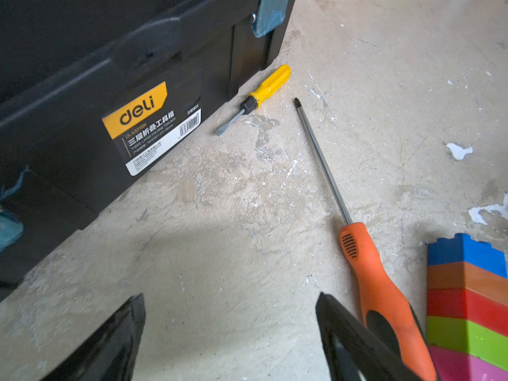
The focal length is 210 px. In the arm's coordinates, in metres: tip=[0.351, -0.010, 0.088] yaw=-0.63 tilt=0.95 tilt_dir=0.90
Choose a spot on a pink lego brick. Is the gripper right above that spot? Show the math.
Pink lego brick: at (459, 367)
Where the gripper would land: (229, 306)
Offset right in the image ≈ 0.148 m
Offset up in the image ≈ -0.033 m
Image right, in the arm's axes = (cos(yaw), sin(yaw)) = (cos(-0.63), sin(-0.63)) = (0.808, -0.589)
Image up, in the arm's axes = (-sin(yaw), cos(yaw)) = (0.589, 0.808)
Move = offset right * image right + offset up * image up = 0.148 * (0.808, -0.589) + (-0.033) * (0.589, 0.808) = (0.100, -0.114) m
New position = tip + move = (0.351, -0.010) + (0.100, -0.114) = (0.451, -0.124) m
Distance to move = sqrt(0.100^2 + (-0.114)^2) = 0.152 m
Lined up (within 0.02 m)? 0.152 >= 0.02, so no
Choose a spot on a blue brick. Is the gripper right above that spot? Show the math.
Blue brick: at (461, 249)
Where the gripper would land: (229, 306)
Offset right in the image ≈ 0.178 m
Offset up in the image ≈ 0.036 m
Image right, in the arm's axes = (cos(yaw), sin(yaw)) = (cos(-0.63), sin(-0.63)) = (0.808, -0.589)
Image up, in the arm's axes = (-sin(yaw), cos(yaw)) = (0.589, 0.808)
Move = offset right * image right + offset up * image up = 0.178 * (0.808, -0.589) + 0.036 * (0.589, 0.808) = (0.165, -0.076) m
New position = tip + move = (0.351, -0.010) + (0.165, -0.076) = (0.516, -0.086) m
Distance to move = sqrt(0.165^2 + (-0.076)^2) = 0.182 m
Lined up (within 0.02 m)? 0.182 >= 0.02, so no
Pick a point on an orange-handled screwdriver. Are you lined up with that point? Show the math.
Orange-handled screwdriver: at (389, 318)
Where the gripper would land: (229, 306)
Offset right in the image ≈ 0.106 m
Offset up in the image ≈ -0.007 m
Image right, in the arm's axes = (cos(yaw), sin(yaw)) = (cos(-0.63), sin(-0.63)) = (0.808, -0.589)
Image up, in the arm's axes = (-sin(yaw), cos(yaw)) = (0.589, 0.808)
Move = offset right * image right + offset up * image up = 0.106 * (0.808, -0.589) + (-0.007) * (0.589, 0.808) = (0.082, -0.068) m
New position = tip + move = (0.351, -0.010) + (0.082, -0.068) = (0.433, -0.078) m
Distance to move = sqrt(0.082^2 + (-0.068)^2) = 0.107 m
Lined up (within 0.02 m)? 0.107 >= 0.02, so no
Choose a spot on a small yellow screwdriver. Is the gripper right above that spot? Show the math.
Small yellow screwdriver: at (277, 80)
Where the gripper would land: (229, 306)
Offset right in the image ≈ 0.055 m
Offset up in the image ≈ 0.218 m
Image right, in the arm's axes = (cos(yaw), sin(yaw)) = (cos(-0.63), sin(-0.63)) = (0.808, -0.589)
Image up, in the arm's axes = (-sin(yaw), cos(yaw)) = (0.589, 0.808)
Move = offset right * image right + offset up * image up = 0.055 * (0.808, -0.589) + 0.218 * (0.589, 0.808) = (0.173, 0.144) m
New position = tip + move = (0.351, -0.010) + (0.173, 0.144) = (0.524, 0.134) m
Distance to move = sqrt(0.173^2 + 0.144^2) = 0.225 m
Lined up (within 0.02 m)? 0.225 >= 0.02, so no
